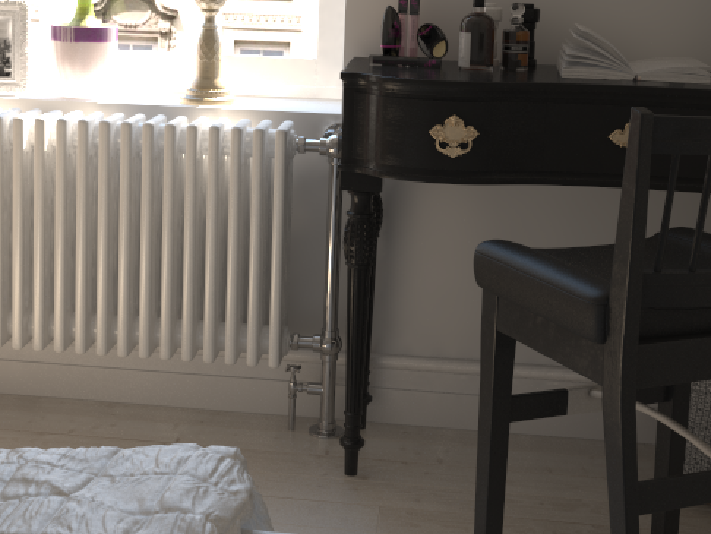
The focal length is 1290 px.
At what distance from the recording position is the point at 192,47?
3069mm

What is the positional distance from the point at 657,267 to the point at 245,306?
1.26 metres

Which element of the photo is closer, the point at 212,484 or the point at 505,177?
the point at 212,484

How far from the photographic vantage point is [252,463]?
2.72 meters

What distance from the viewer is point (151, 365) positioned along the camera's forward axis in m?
2.99

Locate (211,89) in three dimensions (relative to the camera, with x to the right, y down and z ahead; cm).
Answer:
(-33, -40, 289)

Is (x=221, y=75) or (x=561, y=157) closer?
(x=561, y=157)

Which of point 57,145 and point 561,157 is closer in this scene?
point 561,157

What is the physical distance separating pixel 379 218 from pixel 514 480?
0.60 metres

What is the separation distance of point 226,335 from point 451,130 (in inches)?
28.8

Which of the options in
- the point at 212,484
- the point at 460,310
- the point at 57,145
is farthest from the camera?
the point at 460,310

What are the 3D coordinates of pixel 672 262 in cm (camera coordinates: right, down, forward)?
(51, -1, 215)

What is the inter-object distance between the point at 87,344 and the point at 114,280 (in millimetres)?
152

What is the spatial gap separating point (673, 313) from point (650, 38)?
3.27 feet

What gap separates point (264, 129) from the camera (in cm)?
269

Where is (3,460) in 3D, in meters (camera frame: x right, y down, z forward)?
(-0.36, 0.20, 1.33)

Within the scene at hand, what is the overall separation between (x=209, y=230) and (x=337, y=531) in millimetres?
690

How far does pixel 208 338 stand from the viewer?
2.80 m

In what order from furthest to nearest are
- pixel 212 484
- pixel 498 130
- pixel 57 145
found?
pixel 57 145
pixel 498 130
pixel 212 484

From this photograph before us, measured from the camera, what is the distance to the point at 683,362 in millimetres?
1935

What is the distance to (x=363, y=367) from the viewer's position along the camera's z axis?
2640mm

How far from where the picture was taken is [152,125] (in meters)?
2.70

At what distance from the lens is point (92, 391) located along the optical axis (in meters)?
3.01
